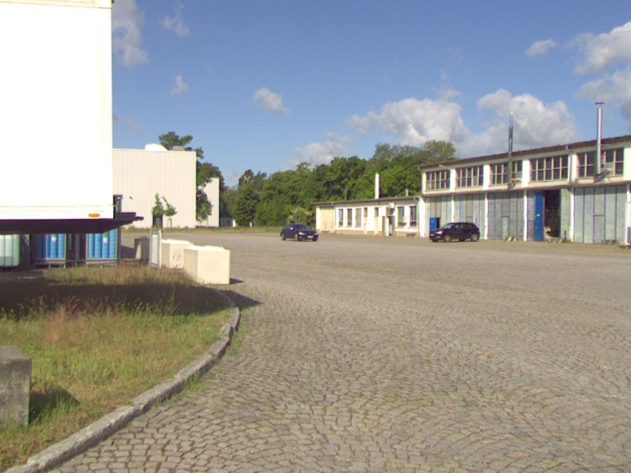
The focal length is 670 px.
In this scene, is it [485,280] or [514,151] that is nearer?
[485,280]

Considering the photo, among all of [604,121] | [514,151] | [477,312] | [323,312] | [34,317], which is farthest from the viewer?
[514,151]

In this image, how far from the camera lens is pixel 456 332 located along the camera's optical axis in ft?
30.9

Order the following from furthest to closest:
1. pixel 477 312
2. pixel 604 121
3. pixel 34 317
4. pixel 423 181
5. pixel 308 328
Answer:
pixel 423 181, pixel 604 121, pixel 477 312, pixel 308 328, pixel 34 317

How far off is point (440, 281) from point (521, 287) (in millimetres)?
2326

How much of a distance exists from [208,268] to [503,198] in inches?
1987

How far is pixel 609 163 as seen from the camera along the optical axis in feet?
172

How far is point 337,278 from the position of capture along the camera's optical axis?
1899 centimetres

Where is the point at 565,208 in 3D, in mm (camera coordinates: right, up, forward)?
(18592, 2004, 54999)

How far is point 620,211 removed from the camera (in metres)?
51.6

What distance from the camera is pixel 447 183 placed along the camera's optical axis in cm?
6984

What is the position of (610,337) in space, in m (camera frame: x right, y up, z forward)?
(3.87, -1.30, 9.83)

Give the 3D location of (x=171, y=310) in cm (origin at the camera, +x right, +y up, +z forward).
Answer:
(-196, -97, 897)

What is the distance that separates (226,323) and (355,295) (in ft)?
17.3

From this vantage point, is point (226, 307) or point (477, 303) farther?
point (477, 303)

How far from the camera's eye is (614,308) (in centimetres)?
1334

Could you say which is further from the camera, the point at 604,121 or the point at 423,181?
the point at 423,181

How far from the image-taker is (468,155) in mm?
65948

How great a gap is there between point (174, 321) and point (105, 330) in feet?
3.76

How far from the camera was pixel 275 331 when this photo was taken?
898 cm

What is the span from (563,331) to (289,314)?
12.7 feet

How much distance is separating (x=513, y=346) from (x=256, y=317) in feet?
11.8

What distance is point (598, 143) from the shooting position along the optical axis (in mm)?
53124
